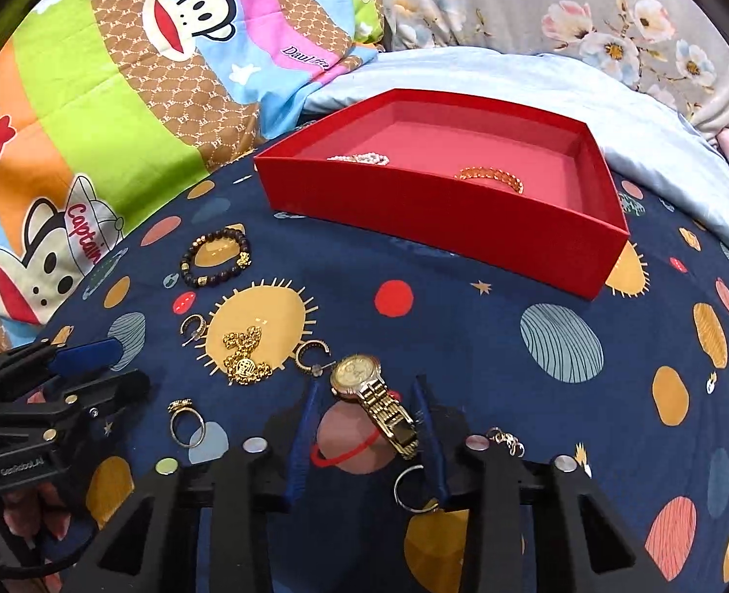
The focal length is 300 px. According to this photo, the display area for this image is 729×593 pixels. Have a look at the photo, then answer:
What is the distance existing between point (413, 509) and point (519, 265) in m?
0.13

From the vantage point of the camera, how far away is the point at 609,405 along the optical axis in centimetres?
9.9

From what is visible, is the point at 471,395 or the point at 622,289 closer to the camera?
the point at 471,395

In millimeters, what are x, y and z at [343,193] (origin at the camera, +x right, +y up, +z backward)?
(-13, 63, -179)

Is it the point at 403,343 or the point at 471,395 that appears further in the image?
the point at 403,343

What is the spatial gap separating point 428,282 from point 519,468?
0.10m

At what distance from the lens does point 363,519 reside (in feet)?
0.30

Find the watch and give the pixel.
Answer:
[372, 395]

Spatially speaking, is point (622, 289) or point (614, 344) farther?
point (622, 289)

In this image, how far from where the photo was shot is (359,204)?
0.18m

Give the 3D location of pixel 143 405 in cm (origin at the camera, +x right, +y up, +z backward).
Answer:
(-12.6, -6.0, -13.0)

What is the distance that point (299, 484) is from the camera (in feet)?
0.23

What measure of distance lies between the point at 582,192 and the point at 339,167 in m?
0.21

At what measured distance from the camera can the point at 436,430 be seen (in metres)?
0.08

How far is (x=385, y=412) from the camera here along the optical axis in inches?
4.40

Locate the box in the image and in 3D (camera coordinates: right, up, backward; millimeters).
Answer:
(442,219), at (42, 41, -155)

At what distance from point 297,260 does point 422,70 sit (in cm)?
51.8

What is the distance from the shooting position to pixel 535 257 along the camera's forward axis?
0.455 ft

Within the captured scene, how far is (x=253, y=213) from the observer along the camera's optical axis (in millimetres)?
234
